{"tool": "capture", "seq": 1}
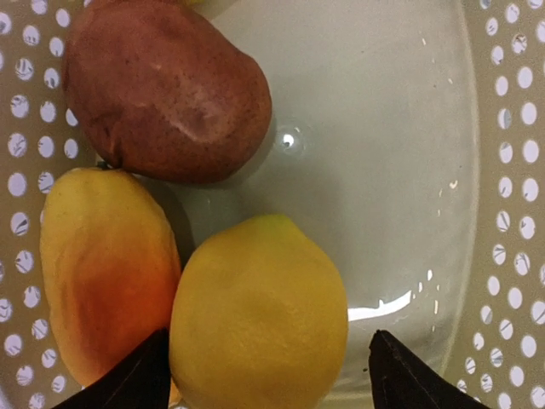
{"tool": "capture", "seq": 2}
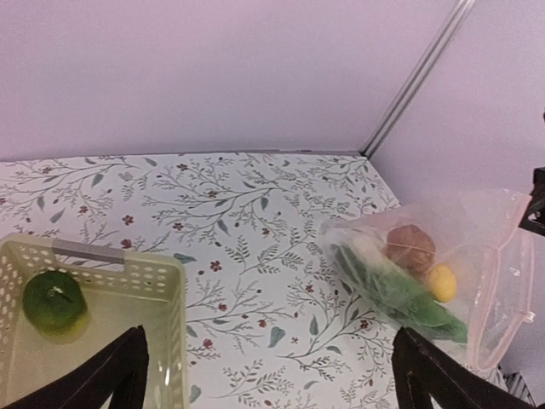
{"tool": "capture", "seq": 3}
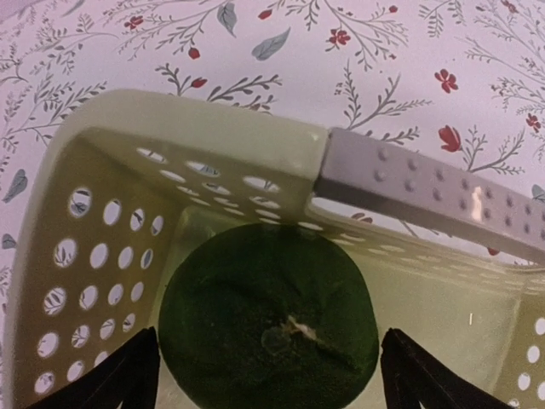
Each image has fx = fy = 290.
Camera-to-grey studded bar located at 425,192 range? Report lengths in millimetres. 50 millimetres
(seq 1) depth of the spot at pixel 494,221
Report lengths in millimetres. 104 millimetres
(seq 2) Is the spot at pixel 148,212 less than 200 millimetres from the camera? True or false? false
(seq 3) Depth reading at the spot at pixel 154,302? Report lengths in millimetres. 126 millimetres
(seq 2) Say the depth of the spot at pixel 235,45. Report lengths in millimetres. 412 millimetres
